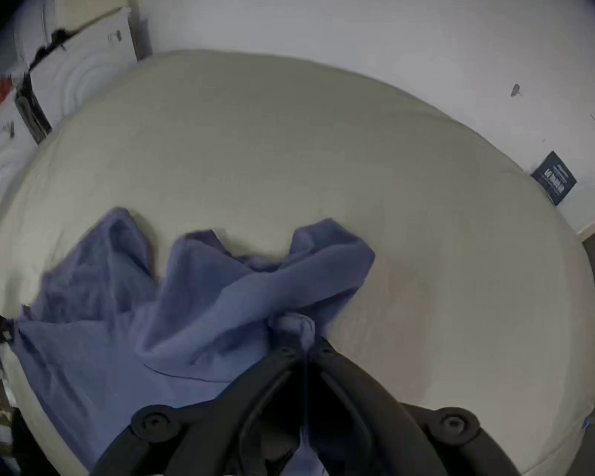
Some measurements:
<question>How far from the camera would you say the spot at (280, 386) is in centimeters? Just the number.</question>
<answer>6.7</answer>
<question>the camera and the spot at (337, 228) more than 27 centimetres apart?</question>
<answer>nope</answer>
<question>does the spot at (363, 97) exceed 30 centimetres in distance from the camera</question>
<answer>yep</answer>
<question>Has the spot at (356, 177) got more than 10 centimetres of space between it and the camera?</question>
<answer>yep</answer>
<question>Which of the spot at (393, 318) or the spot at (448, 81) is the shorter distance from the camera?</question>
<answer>spot at (393, 318)</answer>
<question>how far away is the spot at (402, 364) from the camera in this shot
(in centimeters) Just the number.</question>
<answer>14.5</answer>
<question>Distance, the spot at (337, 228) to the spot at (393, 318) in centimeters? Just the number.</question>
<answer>9.8</answer>
